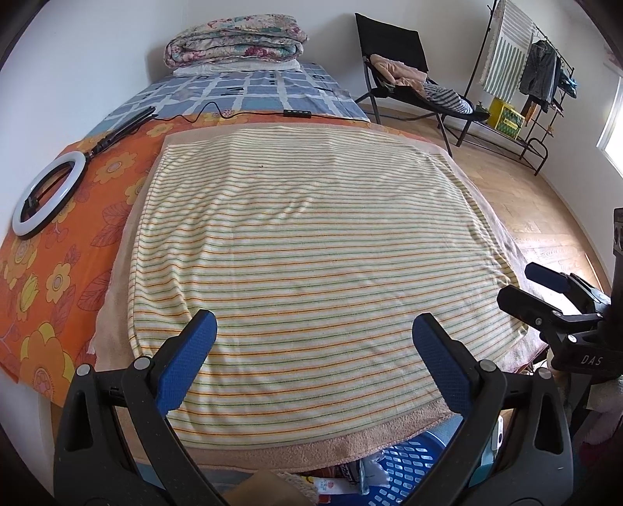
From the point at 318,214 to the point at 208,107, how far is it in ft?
1.845

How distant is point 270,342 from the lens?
0.199 m

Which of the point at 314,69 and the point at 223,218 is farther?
the point at 314,69

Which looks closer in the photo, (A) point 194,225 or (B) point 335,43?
(A) point 194,225

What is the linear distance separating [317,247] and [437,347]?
0.650 ft

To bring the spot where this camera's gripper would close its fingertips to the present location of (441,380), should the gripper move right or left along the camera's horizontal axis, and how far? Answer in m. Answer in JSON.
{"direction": "right", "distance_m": 0.052}

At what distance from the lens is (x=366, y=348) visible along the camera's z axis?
209mm

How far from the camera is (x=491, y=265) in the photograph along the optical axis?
30.2 centimetres

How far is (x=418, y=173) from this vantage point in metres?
0.412

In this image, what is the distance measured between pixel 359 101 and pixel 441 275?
4.430 ft

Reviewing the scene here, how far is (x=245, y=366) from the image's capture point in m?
0.182

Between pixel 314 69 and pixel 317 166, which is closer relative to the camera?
pixel 317 166

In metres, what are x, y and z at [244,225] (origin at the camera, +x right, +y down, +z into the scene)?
(-0.079, -0.024, 0.272)

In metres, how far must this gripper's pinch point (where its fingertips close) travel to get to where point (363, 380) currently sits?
0.115

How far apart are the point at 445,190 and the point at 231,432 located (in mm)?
478

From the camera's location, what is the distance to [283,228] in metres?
0.279

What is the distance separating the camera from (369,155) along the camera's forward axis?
1.364 feet

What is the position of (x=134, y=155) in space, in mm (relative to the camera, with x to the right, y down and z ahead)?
(-364, -187, 368)

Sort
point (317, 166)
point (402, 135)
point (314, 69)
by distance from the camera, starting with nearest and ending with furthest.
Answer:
point (317, 166)
point (402, 135)
point (314, 69)

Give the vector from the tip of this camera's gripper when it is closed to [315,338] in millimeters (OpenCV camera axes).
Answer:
(4, 50, 78)

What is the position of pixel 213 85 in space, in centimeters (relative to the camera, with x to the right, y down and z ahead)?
(-39.7, -64.5, 75.0)

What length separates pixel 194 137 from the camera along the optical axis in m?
0.385

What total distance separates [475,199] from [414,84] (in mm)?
1019

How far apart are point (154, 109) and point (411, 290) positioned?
70.6 centimetres

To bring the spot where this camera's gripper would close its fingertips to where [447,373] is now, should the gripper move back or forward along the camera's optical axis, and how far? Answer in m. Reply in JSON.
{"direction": "back", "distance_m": 0.060}

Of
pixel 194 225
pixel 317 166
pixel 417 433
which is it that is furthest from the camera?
pixel 317 166

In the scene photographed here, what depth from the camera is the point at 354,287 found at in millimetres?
245
